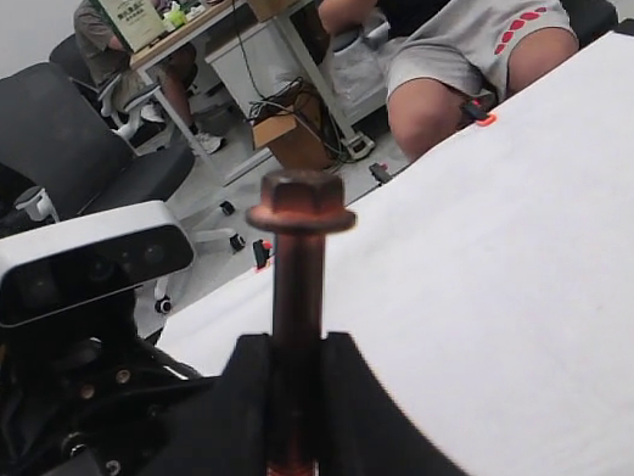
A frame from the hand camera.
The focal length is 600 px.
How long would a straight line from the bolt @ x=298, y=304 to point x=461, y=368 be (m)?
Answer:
0.34 meters.
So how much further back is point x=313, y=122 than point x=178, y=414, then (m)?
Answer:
2.30 meters.
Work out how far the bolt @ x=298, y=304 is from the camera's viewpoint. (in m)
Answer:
0.10 meters.
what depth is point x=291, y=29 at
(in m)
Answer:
2.26 meters.
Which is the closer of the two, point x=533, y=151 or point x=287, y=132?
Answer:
Point x=533, y=151.
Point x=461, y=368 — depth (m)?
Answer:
0.42 meters.
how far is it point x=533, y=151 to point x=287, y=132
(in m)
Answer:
1.87 meters.
